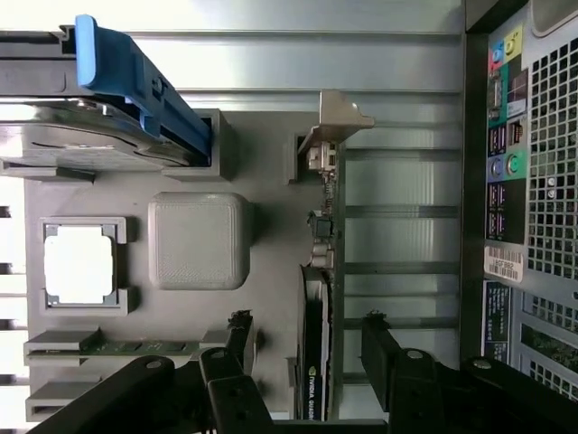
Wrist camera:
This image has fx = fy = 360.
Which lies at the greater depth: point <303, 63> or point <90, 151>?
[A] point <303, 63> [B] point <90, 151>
[A] point <303, 63>
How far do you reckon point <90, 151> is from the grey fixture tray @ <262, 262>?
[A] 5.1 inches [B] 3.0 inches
[A] 5.1 inches
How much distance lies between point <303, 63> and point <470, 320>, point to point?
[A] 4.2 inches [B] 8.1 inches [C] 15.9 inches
[B] 8.1 inches
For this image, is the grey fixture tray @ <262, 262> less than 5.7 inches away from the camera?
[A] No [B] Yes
[A] No
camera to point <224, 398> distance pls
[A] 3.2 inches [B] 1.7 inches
[A] 3.2 inches
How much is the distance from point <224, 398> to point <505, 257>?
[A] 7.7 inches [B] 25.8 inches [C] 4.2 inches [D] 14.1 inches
[A] 7.7 inches
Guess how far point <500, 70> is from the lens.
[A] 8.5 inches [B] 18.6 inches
[A] 8.5 inches
